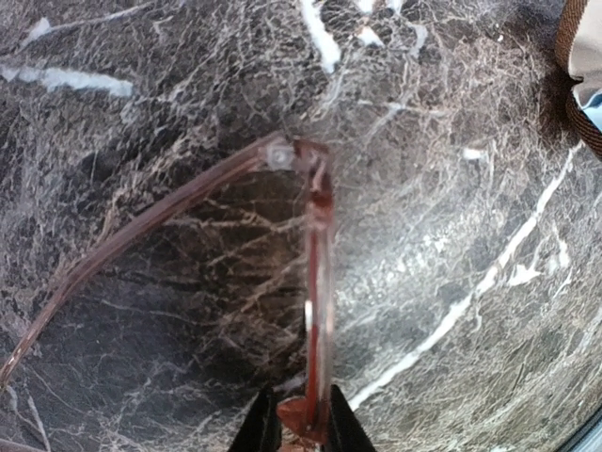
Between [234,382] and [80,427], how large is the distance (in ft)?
0.235

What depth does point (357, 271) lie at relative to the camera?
0.093 meters

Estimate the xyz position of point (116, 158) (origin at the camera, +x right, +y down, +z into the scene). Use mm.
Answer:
(-47, -18, 76)

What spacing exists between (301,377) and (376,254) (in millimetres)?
47

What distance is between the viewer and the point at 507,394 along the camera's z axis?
120 mm

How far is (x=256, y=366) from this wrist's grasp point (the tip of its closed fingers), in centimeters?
1.7

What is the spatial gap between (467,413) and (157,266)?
14.5 centimetres

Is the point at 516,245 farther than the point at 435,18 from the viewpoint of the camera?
Yes

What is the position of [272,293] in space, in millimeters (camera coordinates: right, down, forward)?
(-6, 19, 90)

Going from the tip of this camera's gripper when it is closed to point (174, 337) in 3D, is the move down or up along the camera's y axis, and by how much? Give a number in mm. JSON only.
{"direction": "up", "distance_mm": 21}

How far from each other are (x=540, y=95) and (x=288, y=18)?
0.097 m

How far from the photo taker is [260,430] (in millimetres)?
65

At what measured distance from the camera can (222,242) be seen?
0.085 metres

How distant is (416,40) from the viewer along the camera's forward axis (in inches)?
3.18

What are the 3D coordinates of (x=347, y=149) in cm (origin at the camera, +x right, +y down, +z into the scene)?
(1.5, -2.1, 8.5)

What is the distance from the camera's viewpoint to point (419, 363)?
0.343ft

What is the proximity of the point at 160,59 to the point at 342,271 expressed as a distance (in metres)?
0.078

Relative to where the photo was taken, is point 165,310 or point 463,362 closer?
point 165,310

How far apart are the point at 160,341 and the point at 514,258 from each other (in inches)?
5.01

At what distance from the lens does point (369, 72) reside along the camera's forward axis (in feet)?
0.267

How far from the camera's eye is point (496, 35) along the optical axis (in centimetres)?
8.3

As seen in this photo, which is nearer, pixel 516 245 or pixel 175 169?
pixel 175 169

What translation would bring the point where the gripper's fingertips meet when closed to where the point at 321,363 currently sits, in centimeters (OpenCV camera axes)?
(0.7, -1.0, 0.5)

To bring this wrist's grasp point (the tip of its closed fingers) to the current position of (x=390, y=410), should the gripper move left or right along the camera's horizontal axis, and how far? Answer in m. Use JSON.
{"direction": "right", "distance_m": 0.036}

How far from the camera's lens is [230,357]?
93mm
